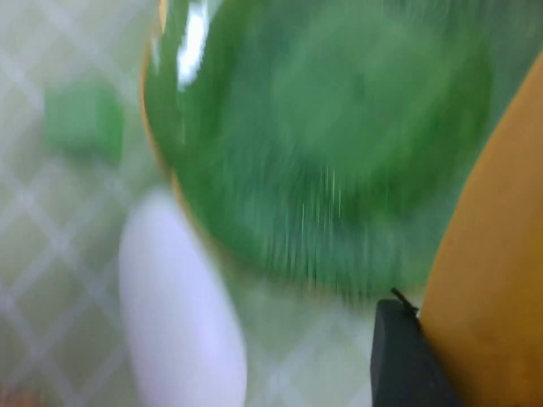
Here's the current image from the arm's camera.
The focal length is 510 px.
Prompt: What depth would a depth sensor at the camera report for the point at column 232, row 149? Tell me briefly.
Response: Approximately 28.6 cm.

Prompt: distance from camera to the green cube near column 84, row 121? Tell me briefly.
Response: I'd estimate 27.9 cm.

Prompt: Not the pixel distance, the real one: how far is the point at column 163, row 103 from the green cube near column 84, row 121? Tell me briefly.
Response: Around 4.3 cm, point to point.

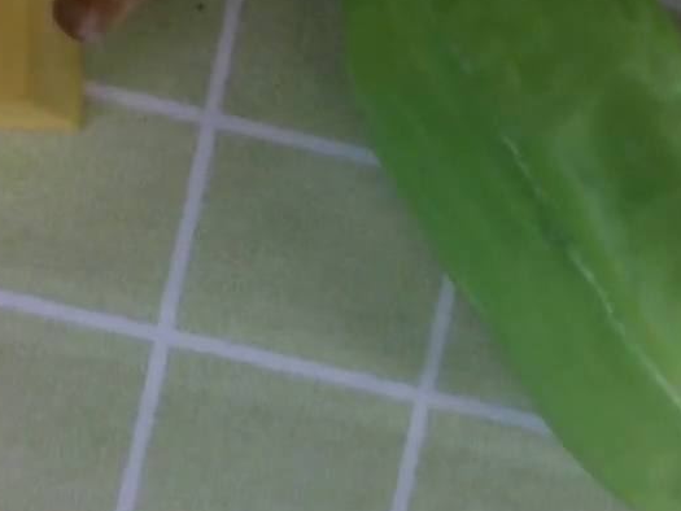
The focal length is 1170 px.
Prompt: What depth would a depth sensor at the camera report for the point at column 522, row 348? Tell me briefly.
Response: Approximately 18.4 cm.

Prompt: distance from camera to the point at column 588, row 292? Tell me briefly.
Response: I'd estimate 16.8 cm.

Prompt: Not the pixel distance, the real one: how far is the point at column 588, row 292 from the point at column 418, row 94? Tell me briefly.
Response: Around 3.8 cm, point to point.

